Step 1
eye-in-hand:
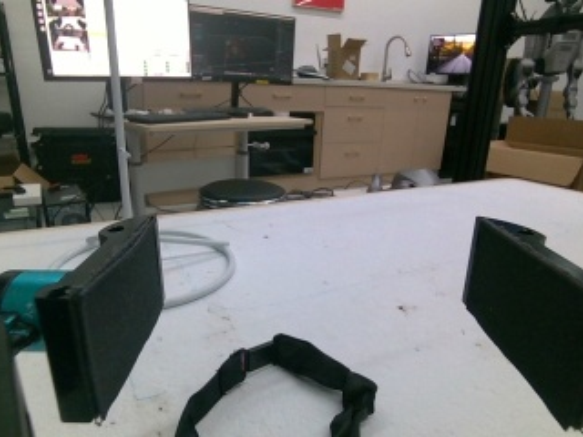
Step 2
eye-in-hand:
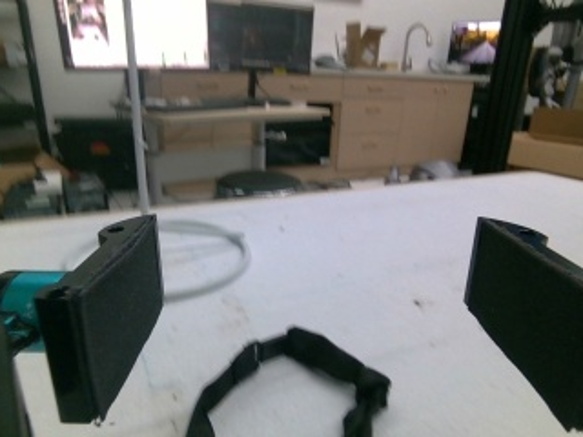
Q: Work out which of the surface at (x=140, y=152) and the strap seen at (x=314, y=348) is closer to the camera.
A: The strap seen at (x=314, y=348).
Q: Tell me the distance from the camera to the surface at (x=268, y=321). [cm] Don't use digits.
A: Twenty-three centimetres.
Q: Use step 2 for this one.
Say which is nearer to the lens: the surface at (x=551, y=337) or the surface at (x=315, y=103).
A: The surface at (x=551, y=337).
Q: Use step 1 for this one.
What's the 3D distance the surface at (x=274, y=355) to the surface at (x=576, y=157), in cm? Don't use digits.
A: Two hundred nine centimetres.
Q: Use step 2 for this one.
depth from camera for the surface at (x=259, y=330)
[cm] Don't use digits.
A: Twenty-two centimetres.
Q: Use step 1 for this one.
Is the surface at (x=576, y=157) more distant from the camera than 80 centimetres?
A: Yep.
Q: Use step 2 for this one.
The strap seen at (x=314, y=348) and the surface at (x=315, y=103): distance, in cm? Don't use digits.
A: Two hundred ninety centimetres.
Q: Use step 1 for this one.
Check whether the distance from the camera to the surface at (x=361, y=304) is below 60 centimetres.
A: Yep.
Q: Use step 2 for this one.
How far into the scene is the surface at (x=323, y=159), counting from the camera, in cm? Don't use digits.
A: Three hundred nineteen centimetres.
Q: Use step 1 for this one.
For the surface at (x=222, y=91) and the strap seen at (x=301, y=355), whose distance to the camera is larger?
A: The surface at (x=222, y=91).
